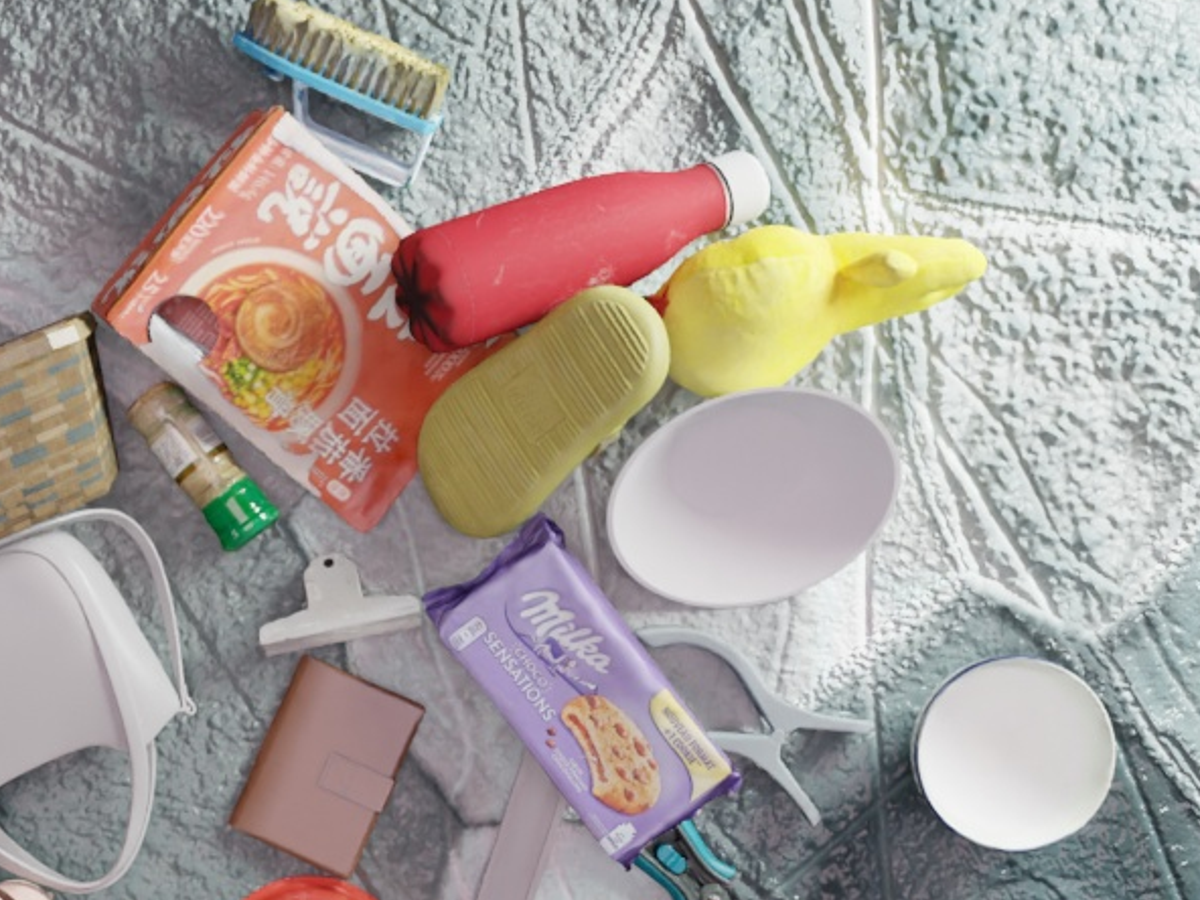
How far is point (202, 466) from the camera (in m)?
1.13
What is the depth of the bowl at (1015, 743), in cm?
113.3
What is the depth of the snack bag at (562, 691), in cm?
112.4
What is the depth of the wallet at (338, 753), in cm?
117.1
